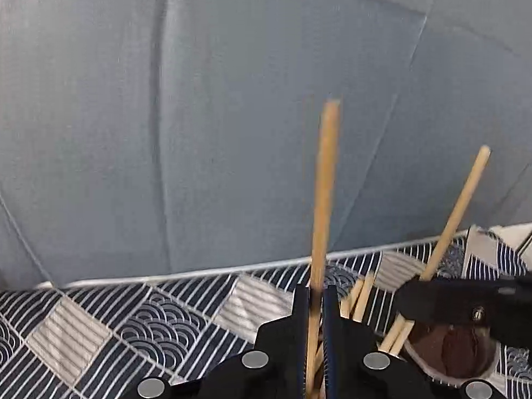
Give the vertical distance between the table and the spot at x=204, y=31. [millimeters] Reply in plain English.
Its height is 264 millimetres.
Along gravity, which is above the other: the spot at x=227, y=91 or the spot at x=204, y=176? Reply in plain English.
It's the spot at x=227, y=91.
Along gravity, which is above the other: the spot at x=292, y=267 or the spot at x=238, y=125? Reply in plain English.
The spot at x=238, y=125 is higher.
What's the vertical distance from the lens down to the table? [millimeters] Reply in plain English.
It's 315 millimetres up.
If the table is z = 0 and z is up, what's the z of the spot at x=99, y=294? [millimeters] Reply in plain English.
Its height is 0 millimetres.
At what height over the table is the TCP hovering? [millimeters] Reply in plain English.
I'd estimate 207 millimetres.
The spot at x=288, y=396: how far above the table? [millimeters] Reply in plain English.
It's 238 millimetres up.
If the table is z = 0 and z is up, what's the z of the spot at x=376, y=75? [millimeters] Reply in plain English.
Its height is 248 millimetres.
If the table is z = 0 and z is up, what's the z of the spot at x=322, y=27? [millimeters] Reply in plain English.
It's 278 millimetres up.
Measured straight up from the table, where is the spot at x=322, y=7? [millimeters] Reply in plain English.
It's 293 millimetres up.
